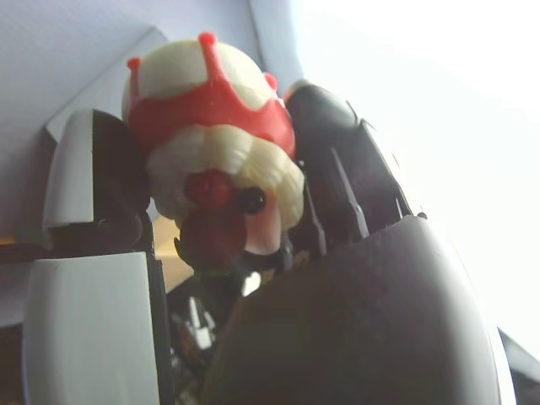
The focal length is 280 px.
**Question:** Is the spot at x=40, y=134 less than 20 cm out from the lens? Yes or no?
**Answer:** No.

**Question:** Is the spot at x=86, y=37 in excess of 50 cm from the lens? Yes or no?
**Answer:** No.

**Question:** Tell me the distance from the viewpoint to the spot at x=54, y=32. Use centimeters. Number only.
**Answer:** 20.9

